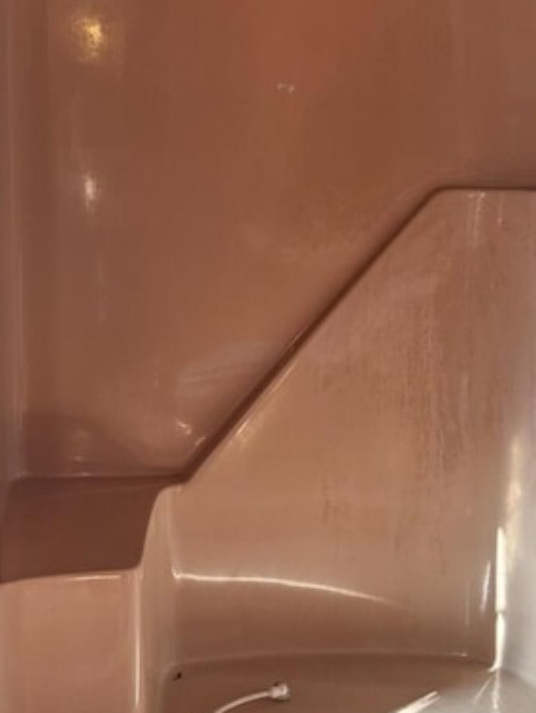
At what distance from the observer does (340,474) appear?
7.68 feet

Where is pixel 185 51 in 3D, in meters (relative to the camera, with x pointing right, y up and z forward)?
(-0.19, 0.70, 2.22)

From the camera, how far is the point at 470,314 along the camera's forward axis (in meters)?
2.27

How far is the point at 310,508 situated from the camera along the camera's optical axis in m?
2.35

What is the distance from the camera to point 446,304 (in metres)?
2.27

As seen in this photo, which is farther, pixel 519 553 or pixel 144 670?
pixel 519 553

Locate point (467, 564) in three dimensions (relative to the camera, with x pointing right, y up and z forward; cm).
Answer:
(45, -46, 237)

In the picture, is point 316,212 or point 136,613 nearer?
point 136,613

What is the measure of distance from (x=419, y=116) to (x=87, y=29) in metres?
0.79

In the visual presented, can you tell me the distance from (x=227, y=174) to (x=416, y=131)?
451 mm

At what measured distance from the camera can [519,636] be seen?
232 centimetres

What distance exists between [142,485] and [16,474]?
30cm

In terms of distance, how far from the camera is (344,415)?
2.32 meters

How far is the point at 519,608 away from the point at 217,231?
42.2 inches

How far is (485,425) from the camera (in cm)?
231

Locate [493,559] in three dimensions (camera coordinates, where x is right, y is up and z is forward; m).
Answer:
(0.50, -0.45, 2.36)

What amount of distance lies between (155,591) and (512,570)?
799 millimetres

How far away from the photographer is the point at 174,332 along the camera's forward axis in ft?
7.69

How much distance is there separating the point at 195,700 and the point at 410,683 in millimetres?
468

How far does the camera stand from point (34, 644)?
1824 mm
